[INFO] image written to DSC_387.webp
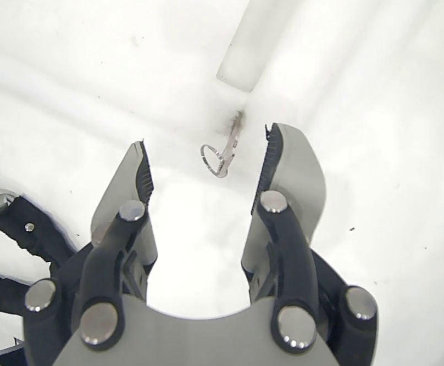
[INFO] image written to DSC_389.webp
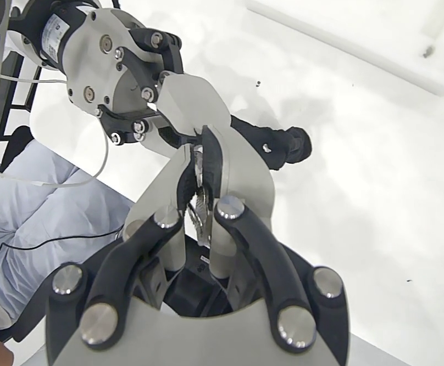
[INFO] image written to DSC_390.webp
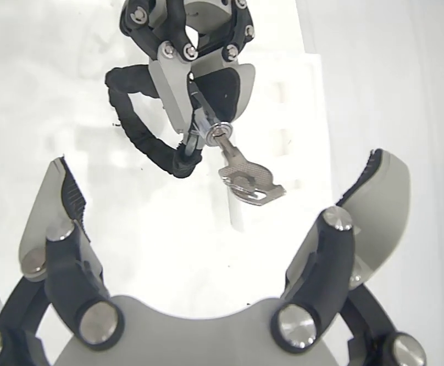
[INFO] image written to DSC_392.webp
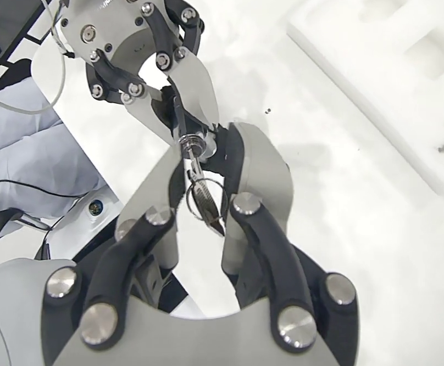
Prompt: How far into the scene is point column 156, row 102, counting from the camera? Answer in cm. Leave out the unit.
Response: 16.4

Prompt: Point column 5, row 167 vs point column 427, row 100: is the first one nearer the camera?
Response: No.

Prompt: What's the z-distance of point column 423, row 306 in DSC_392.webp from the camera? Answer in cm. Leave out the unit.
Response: 35.1

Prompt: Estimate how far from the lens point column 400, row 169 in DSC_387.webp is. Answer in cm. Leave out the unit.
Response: 18.7

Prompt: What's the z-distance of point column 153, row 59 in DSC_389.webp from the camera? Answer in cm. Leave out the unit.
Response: 15.5

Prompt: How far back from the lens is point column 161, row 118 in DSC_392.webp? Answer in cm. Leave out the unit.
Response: 16.1

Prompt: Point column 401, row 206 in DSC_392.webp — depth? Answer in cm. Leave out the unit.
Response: 35.1

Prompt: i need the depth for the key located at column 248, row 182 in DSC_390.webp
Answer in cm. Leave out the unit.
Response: 15.2

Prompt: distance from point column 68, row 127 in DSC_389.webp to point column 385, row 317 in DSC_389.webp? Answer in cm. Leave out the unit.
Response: 65.9

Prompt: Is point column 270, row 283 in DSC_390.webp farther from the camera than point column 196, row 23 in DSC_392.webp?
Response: Yes.

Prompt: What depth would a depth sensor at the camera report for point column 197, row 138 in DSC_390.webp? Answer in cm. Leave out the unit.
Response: 16.6

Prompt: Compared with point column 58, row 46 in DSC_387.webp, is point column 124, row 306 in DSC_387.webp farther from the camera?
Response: No.

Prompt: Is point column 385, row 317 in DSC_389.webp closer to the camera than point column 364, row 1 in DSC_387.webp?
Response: No.

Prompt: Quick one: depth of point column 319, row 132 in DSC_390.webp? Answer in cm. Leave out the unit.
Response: 50.5

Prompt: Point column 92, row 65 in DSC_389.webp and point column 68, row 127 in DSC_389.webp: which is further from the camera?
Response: point column 68, row 127 in DSC_389.webp

